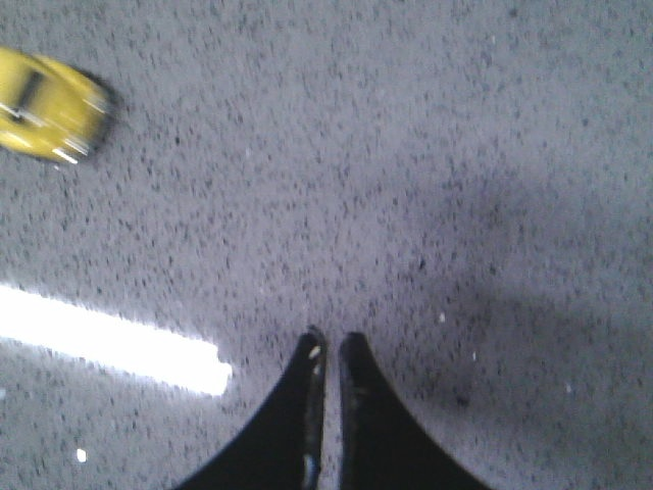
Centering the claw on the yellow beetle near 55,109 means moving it 4.8 in left and 1.7 in up.
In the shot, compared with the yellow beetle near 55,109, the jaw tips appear lower.
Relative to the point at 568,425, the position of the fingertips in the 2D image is higher.
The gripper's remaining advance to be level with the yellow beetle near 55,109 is 5.2 in.
